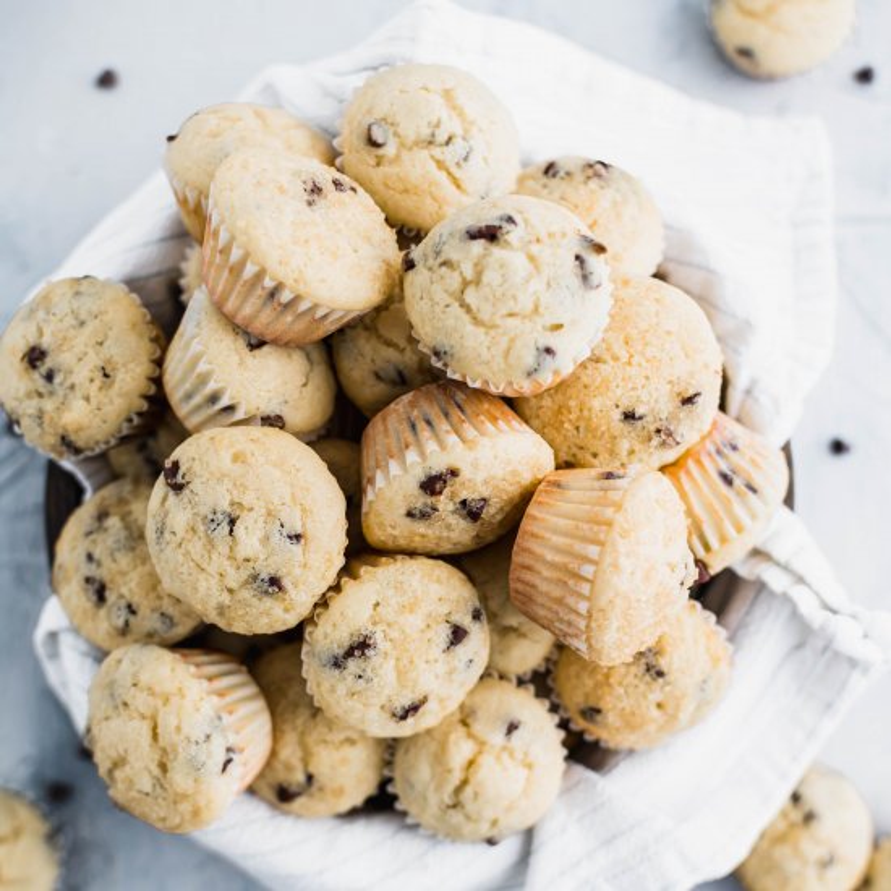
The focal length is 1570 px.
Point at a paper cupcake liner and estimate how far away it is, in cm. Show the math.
Location: (564, 549)
Endpoints: (545, 627), (585, 468)
Size in the image = sqrt((585 - 545)^2 + (627 - 468)^2) = 164 px
Actual size: about 4.0 cm
Depth = focal length * actual size / size in the image = 1570 * 4.0 / 164 = 38.3 cm
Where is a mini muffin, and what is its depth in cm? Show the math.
Location: (507, 294)
Endpoints: (407, 310), (608, 277)
Size in the image = sqrt((608 - 407)^2 + (310 - 277)^2) = 204 px
Actual size: about 4.8 cm
Depth = focal length * actual size / size in the image = 1570 * 4.8 / 204 = 36.9 cm
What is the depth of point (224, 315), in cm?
40.1
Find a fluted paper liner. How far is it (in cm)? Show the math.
Location: (428, 430)
Endpoints: (362, 457), (499, 400)
Size in the image = sqrt((499 - 362)^2 + (457 - 400)^2) = 148 px
Actual size: about 3.7 cm
Depth = focal length * actual size / size in the image = 1570 * 3.7 / 148 = 39.2 cm
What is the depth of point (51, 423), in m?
0.417
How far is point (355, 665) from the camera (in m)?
0.390
